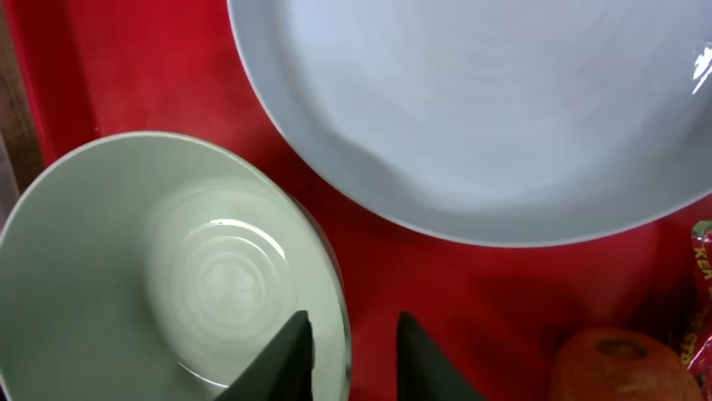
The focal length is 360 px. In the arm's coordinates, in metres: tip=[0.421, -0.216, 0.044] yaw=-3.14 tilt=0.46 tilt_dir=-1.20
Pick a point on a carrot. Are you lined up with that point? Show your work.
Carrot: at (612, 362)
Where the gripper would land: (375, 284)
Gap right in the image ≈ 0.073 m
Gap up in the image ≈ -0.012 m
Image right, in the arm's axes = (cos(yaw), sin(yaw)) = (cos(-3.14), sin(-3.14)) = (-1.000, -0.002)
Image up, in the arm's axes = (-sin(yaw), cos(yaw)) = (0.002, -1.000)
Move = gap right × image right + gap up × image up = 0.073 × (-1.000, -0.002) + (-0.012) × (0.002, -1.000) = (-0.073, 0.012) m
Goal = tip + move = (0.421, -0.216) + (-0.073, 0.012) = (0.348, -0.204) m
Distance to move = √((-0.073)² + 0.012²) = 0.074 m
Lined up (within 0.02 m)? 0.074 ≥ 0.02, so no
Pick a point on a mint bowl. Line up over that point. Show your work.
Mint bowl: at (134, 279)
Where the gripper would land: (375, 284)
Gap right in the image ≈ -0.099 m
Gap up in the image ≈ -0.002 m
Image right, in the arm's axes = (cos(yaw), sin(yaw)) = (cos(-3.14), sin(-3.14)) = (-1.000, -0.002)
Image up, in the arm's axes = (-sin(yaw), cos(yaw)) = (0.002, -1.000)
Move = gap right × image right + gap up × image up = -0.099 × (-1.000, -0.002) + (-0.002) × (0.002, -1.000) = (0.099, 0.002) m
Goal = tip + move = (0.421, -0.216) + (0.099, 0.002) = (0.520, -0.214) m
Distance to move = √(0.099² + 0.002²) = 0.099 m
Lined up already (within 0.02 m)? 0.099 ≥ 0.02, so no
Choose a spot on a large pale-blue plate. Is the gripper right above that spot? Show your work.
Large pale-blue plate: at (477, 110)
Where the gripper would land: (375, 284)
Gap right in the image ≈ 0.037 m
Gap up in the image ≈ 0.065 m
Image right, in the arm's axes = (cos(yaw), sin(yaw)) = (cos(-3.14), sin(-3.14)) = (-1.000, -0.002)
Image up, in the arm's axes = (-sin(yaw), cos(yaw)) = (0.002, -1.000)
Move = gap right × image right + gap up × image up = 0.037 × (-1.000, -0.002) + 0.065 × (0.002, -1.000) = (-0.037, -0.065) m
Goal = tip + move = (0.421, -0.216) + (-0.037, -0.065) = (0.384, -0.281) m
Distance to move = √((-0.037)² + (-0.065)²) = 0.075 m
Lined up (within 0.02 m)? 0.075 ≥ 0.02, so no
